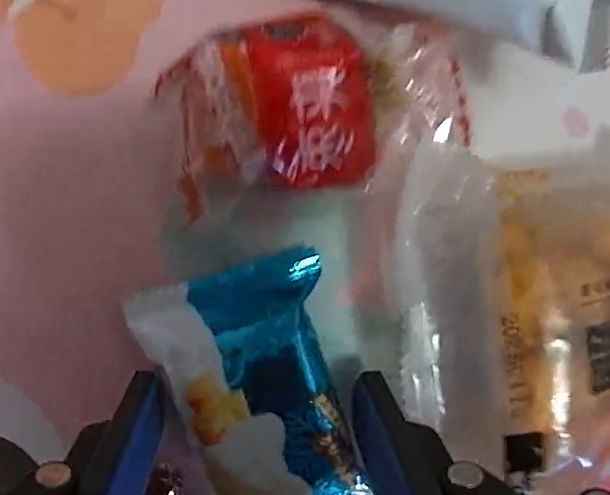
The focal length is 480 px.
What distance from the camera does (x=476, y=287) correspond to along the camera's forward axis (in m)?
0.11

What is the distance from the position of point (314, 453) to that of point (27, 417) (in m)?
0.09

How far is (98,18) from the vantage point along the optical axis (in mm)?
138

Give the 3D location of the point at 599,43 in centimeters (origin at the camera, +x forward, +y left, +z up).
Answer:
(10.4, -8.2, 5.5)

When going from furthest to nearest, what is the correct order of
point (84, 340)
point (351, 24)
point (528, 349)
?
point (351, 24) → point (84, 340) → point (528, 349)

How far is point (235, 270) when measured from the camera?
0.11 metres

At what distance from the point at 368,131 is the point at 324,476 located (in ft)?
0.27

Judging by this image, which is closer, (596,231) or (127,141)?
(596,231)

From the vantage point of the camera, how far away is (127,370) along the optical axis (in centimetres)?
12.6

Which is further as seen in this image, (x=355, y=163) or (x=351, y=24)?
(x=351, y=24)

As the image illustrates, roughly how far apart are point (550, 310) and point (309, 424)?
61 millimetres

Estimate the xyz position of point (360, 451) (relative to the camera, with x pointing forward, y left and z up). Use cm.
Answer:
(10.7, -1.4, -4.8)

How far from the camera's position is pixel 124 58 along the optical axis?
13.7cm

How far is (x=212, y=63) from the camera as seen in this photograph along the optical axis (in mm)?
109

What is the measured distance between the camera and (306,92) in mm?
107

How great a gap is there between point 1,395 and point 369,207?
126 millimetres

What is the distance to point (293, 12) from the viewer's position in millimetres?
146

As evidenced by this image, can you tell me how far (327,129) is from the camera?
0.11m

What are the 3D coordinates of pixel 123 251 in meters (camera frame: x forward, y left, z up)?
(0.130, 0.052, -0.001)

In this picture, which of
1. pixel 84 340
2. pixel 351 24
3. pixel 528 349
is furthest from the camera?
pixel 351 24

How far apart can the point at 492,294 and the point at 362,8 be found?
104 millimetres

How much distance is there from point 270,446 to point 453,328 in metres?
0.05

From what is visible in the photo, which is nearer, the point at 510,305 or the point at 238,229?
the point at 510,305
